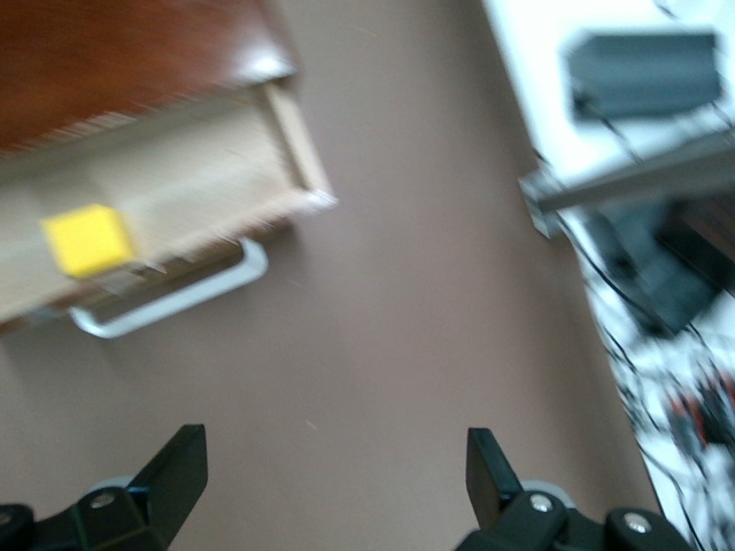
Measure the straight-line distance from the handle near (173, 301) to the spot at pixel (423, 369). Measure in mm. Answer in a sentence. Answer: Taking depth into account, the handle near (173, 301) and the spot at pixel (423, 369) are 339 millimeters apart.
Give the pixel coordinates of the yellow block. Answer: (87, 240)
